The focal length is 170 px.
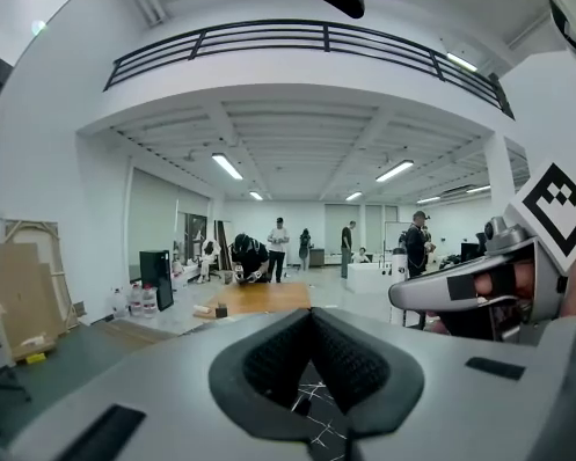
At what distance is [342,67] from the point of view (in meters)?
1.263

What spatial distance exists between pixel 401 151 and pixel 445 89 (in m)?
1.743

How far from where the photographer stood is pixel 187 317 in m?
2.949

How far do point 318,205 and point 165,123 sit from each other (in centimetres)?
478.8

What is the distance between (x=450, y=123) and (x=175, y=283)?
6.109m

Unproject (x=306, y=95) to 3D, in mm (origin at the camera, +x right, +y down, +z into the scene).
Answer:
(150, -1337, 1453)

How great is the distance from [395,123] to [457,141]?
1.487 m

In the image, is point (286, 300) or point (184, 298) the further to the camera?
point (184, 298)

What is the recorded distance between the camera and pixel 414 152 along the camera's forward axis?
283.3 centimetres

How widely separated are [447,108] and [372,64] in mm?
1003

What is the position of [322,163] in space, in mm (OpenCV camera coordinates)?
(811, -1604, 3949)

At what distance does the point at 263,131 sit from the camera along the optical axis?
8.508 ft

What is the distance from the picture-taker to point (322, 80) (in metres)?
1.279

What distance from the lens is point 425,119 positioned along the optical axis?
5.820ft

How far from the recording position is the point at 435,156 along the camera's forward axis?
286.9 centimetres

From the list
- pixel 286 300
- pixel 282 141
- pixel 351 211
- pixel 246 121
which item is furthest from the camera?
pixel 351 211

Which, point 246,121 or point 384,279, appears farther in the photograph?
point 384,279

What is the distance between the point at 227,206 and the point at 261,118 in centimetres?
427.5

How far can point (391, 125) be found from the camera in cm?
211.0

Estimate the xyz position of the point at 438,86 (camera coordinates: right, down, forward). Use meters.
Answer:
(1.718, -1.714, 1.212)

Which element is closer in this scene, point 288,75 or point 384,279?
point 288,75

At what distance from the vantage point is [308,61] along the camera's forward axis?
1276mm

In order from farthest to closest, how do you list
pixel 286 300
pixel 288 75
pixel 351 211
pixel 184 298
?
1. pixel 351 211
2. pixel 184 298
3. pixel 286 300
4. pixel 288 75
